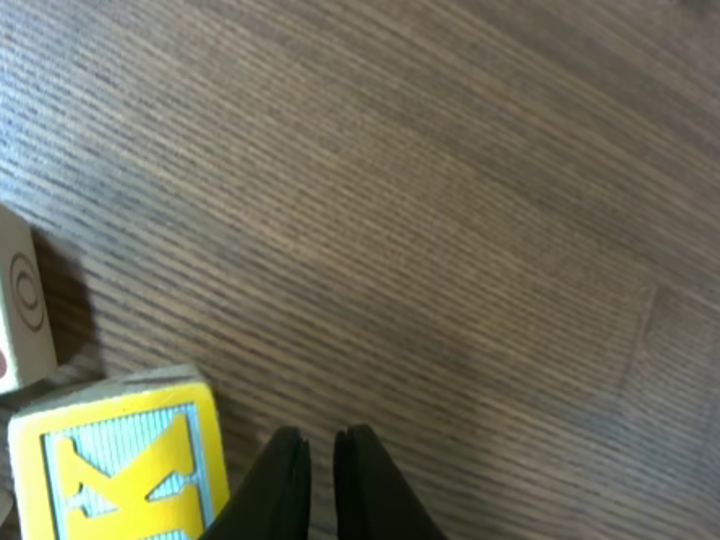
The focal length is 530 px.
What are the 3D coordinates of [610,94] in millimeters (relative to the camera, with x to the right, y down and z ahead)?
(75, -53, 161)

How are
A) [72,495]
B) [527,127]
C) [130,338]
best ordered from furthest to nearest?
[527,127]
[130,338]
[72,495]

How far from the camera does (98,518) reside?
3.01 inches

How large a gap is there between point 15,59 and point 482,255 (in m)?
0.12

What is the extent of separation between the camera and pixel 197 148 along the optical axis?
116 millimetres

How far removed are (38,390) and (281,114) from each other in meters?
0.08

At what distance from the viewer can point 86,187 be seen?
10.7 centimetres

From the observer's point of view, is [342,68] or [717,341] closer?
[342,68]

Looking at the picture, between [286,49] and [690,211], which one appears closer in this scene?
[286,49]

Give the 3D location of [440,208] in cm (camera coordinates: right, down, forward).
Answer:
(2.0, -1.6, 13.7)

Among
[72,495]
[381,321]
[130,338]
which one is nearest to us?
[72,495]

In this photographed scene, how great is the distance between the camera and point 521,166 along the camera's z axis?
0.483 ft

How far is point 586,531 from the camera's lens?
0.14 metres

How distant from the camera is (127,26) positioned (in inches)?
4.45

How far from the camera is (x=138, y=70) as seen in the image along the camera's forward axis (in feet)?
0.37

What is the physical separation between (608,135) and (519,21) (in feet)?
0.14

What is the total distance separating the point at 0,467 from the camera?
9.7cm

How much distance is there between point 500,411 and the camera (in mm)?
138

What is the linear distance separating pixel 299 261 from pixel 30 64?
0.231 ft

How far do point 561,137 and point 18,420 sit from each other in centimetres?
14.7

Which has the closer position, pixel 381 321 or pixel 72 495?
pixel 72 495

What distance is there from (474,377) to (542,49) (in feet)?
0.31

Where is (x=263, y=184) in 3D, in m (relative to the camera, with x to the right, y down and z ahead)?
(-0.022, -0.020, 0.121)
